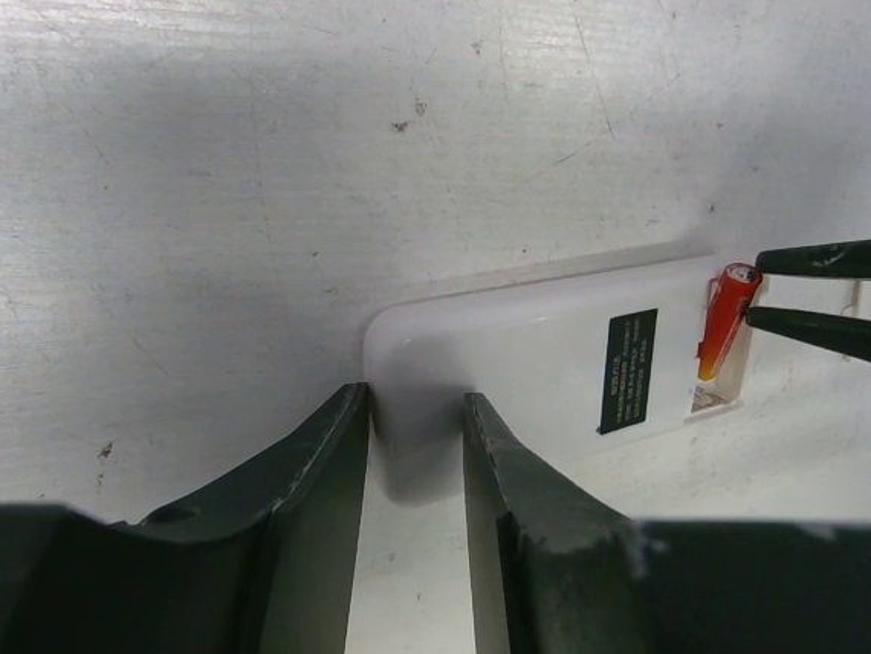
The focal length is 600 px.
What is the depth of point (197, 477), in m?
0.14
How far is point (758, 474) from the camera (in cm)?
25.4
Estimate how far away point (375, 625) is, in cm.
18.7
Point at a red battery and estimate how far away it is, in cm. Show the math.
Location: (740, 280)
Opposite edges: (700, 363), (748, 264)
Apparent size = sqrt((748 - 700)**2 + (363 - 264)**2) = 110 px
Physical size ~ 3.3 cm
Distance from the camera = focal length * physical size / apparent size = 600 * 3.3 / 110 = 18.0 cm
